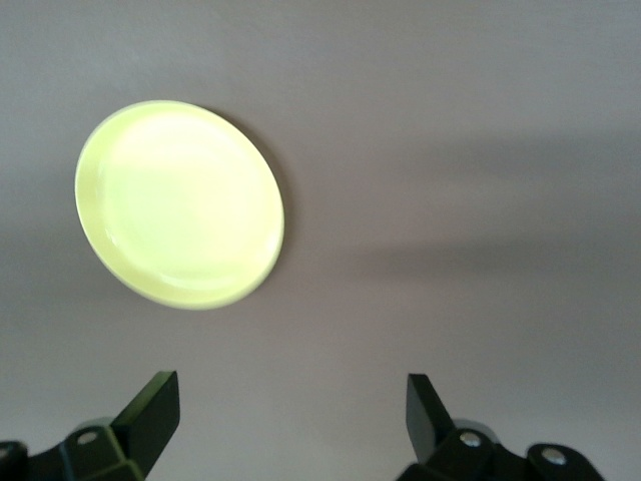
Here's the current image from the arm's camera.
The physical width of the yellow plate comes out to 8 inches.
The picture puts the yellow plate at a depth of 14 inches.
